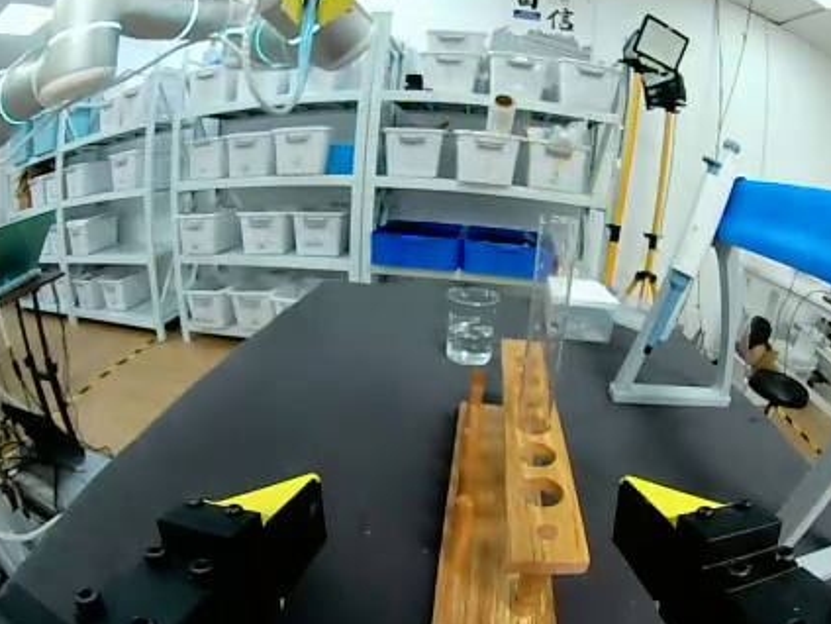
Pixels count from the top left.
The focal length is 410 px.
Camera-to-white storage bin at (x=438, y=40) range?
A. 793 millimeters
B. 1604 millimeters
B. 1604 millimeters
